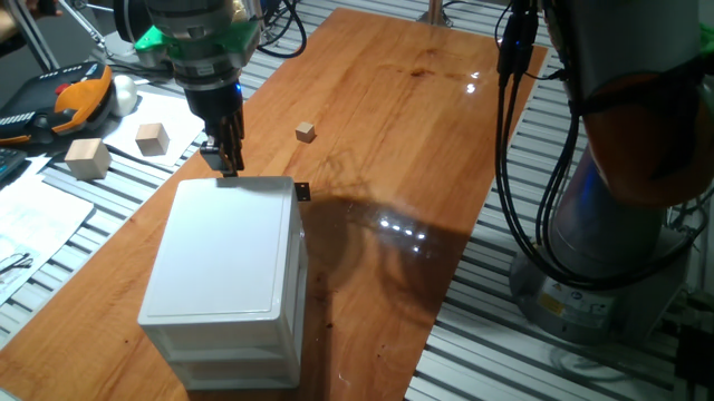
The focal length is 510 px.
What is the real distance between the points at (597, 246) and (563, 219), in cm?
5.5
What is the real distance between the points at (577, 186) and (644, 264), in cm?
12.8
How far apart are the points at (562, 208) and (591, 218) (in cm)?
4.1
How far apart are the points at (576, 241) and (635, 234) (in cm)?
7.0
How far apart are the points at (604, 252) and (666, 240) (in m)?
0.08
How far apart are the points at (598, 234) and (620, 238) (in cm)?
2.6
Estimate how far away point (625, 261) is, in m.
0.65
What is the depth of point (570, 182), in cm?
69.5
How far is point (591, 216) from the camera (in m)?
0.67
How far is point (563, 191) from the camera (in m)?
0.70
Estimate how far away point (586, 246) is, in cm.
66.6
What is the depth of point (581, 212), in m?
0.67
